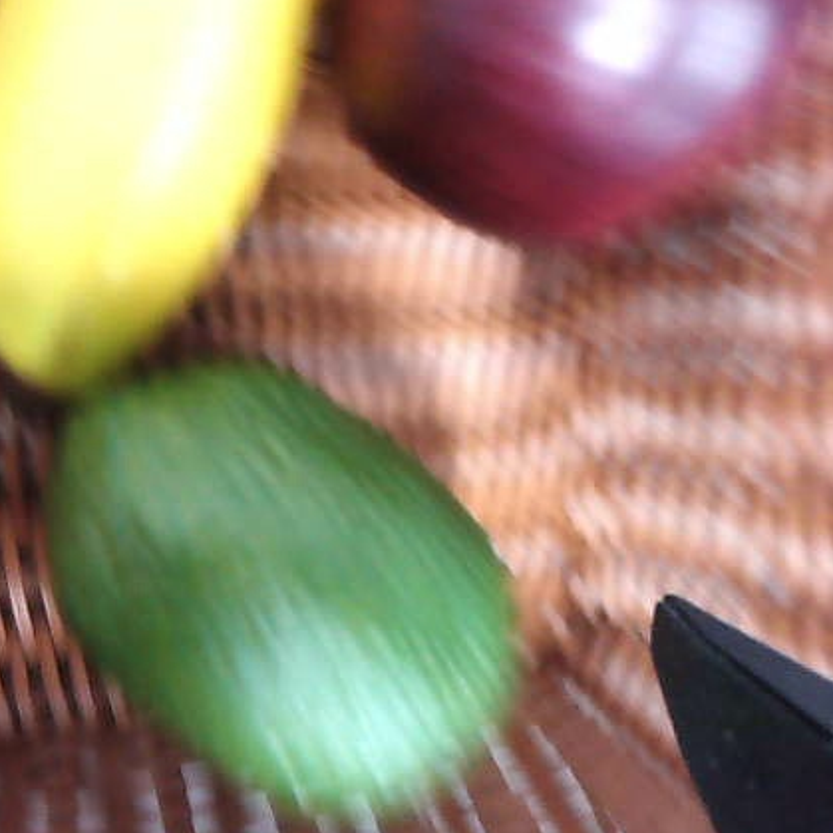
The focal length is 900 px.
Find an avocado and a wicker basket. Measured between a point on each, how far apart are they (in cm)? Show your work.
Avocado: pixel (279, 585), depth ~ 11.8 cm
Wicker basket: pixel (665, 388), depth ~ 16.8 cm
Gap across the image ~ 7.4 cm
Depth gap = 16.8 - 11.8 = 5.0 cm
Straight-line distance = sqrt(gap across the image**2 + depth gap**2) = sqrt(7.4**2 + 5.0**2) = 8.9 cm
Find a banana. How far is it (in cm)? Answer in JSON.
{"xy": [120, 108], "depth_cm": 11.4}
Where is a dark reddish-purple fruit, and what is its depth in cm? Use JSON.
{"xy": [577, 60], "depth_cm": 11.0}
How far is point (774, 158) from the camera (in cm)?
14.5
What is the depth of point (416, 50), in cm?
12.0
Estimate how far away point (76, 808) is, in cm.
16.3
